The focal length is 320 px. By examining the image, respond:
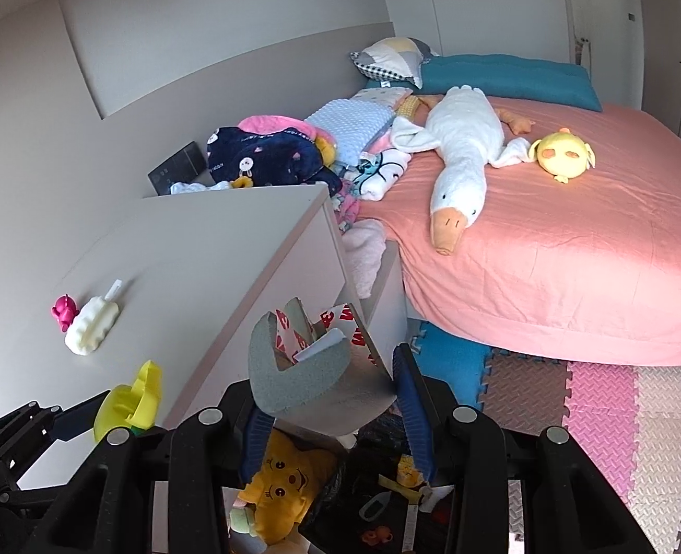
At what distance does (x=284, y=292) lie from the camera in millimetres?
374

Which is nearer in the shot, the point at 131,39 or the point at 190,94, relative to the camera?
the point at 131,39

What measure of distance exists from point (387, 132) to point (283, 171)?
52.9 cm

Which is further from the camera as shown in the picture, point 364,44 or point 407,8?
point 407,8

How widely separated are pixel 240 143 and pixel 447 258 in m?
0.578

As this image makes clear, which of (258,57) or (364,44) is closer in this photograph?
(258,57)

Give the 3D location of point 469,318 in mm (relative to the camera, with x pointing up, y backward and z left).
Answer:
(-120, -871, -373)

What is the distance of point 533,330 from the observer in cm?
80.0

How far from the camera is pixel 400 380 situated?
104mm

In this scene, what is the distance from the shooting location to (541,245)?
65.6 centimetres

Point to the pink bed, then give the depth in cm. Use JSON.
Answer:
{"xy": [599, 263], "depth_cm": 59.5}

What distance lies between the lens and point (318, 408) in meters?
0.083

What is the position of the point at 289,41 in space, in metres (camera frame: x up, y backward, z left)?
(0.938, -1.015, 0.204)

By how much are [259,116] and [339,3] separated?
49.22 inches

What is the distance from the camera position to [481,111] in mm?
907

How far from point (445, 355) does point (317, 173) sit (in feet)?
2.331

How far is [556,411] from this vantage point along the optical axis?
74.6 centimetres

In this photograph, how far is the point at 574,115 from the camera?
1.131 m
